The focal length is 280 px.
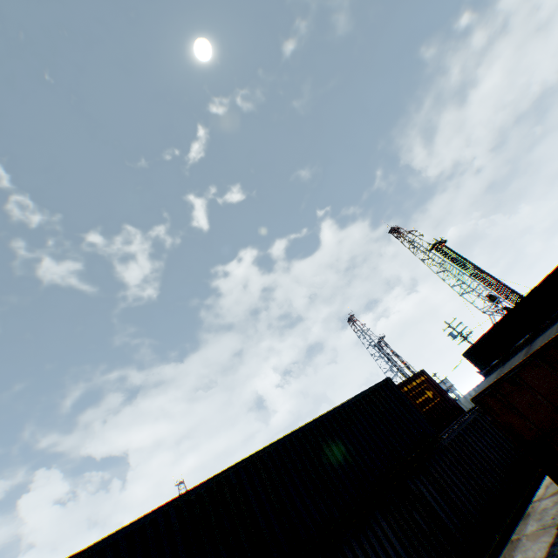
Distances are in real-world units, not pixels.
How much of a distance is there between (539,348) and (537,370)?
2.28 feet

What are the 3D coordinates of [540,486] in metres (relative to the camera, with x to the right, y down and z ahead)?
(10.02, 7.98, 10.71)

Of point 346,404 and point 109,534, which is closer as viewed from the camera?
point 109,534

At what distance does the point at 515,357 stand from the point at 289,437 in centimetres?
793

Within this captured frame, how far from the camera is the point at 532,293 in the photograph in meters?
20.2

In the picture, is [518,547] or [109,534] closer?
[109,534]

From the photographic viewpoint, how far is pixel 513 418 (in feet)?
28.1

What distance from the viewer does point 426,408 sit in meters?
15.5

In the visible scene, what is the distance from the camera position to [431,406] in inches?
615

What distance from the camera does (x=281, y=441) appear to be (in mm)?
9656

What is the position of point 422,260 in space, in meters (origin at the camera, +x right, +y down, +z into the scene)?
(30.01, -3.92, 58.38)

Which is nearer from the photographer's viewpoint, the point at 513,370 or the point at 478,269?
the point at 513,370

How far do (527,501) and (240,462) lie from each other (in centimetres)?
1079

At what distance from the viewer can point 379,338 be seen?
78.6m

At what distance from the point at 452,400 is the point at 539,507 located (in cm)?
695

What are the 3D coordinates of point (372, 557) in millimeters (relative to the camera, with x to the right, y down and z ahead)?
(2668, 7929, 7941)

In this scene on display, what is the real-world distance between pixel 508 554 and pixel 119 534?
36.7ft

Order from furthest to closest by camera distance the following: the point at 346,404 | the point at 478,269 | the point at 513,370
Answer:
the point at 478,269 → the point at 346,404 → the point at 513,370

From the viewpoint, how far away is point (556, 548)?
23.7 ft

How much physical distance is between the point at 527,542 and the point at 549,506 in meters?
1.70

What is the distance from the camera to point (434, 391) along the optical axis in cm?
1656

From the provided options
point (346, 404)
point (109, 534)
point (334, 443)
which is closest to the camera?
point (109, 534)

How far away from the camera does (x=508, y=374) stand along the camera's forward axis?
845cm
